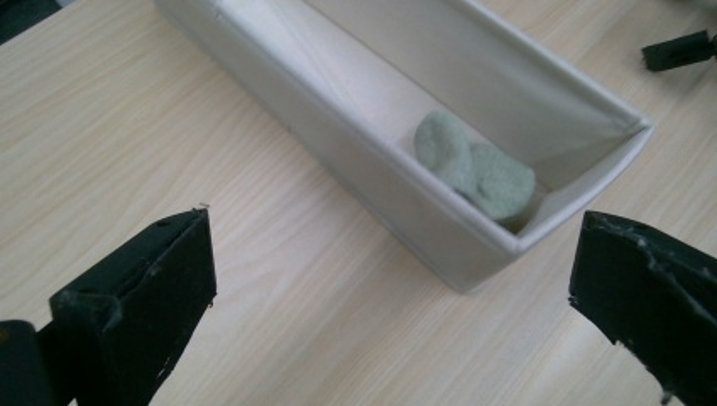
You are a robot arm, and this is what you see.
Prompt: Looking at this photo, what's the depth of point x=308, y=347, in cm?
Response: 24.1

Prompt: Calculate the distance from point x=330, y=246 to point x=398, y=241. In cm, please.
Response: 4.9

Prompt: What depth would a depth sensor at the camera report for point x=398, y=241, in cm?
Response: 26.5

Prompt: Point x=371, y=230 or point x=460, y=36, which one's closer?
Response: point x=460, y=36

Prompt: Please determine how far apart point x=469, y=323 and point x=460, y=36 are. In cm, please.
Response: 18.5

